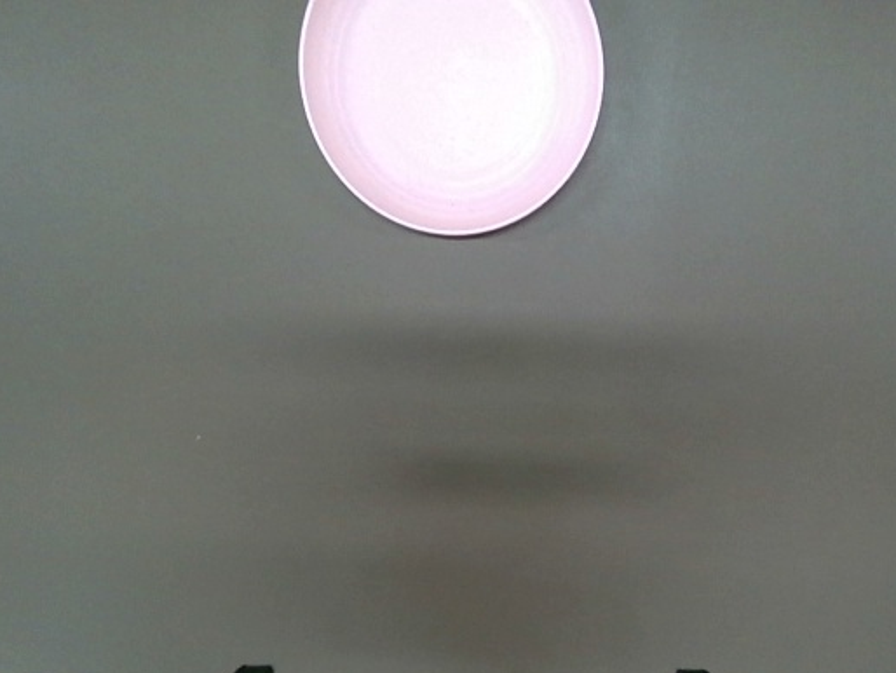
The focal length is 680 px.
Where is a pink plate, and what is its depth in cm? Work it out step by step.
Location: (454, 108)
Endpoints: (309, 117), (597, 117)
Size in pixels = 597 - 309 = 288 px
Actual size ~ 19.0 cm
Depth = focal length * actual size / size in pixels = 680 * 19.0 / 288 = 44.9 cm
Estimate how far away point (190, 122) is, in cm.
46.6
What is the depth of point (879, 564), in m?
0.557
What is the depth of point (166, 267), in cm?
49.5
